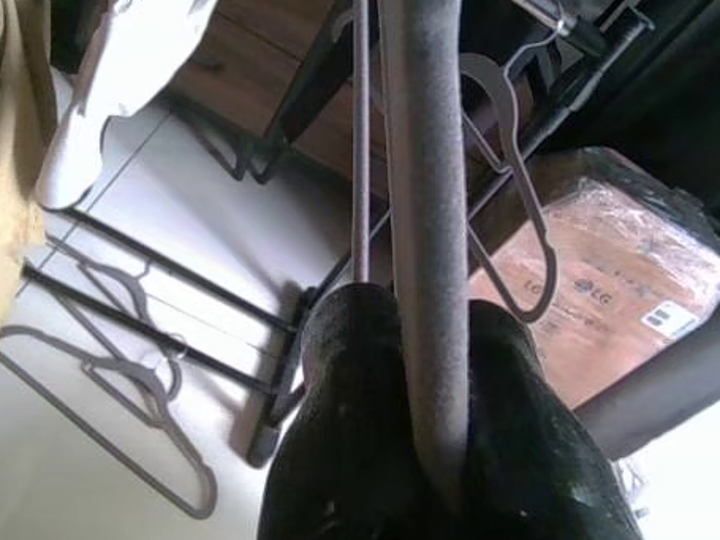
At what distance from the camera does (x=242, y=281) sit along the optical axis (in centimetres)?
116.7

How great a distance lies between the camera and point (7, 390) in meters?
0.856

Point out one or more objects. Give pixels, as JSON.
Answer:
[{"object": "hanger", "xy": [413, 159]}]

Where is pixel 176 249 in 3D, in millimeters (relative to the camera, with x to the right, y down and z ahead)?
(-324, -36, 1128)

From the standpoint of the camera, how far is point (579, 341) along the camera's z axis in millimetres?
1199

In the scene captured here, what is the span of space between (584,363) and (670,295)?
21.5cm

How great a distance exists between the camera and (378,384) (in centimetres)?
6.9

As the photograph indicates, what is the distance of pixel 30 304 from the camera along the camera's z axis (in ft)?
3.056

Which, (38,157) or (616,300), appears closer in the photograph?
(38,157)

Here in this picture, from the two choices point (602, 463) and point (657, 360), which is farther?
point (657, 360)

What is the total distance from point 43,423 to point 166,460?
0.171 meters

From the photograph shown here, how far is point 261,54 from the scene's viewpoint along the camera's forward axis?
109.1cm

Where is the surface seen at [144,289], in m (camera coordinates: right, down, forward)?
(-0.353, 0.031, 1.048)

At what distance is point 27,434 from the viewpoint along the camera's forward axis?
840 mm

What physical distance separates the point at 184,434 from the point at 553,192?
0.683 m

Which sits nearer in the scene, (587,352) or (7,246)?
(7,246)

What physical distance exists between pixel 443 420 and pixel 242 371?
1023mm

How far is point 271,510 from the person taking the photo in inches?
2.54
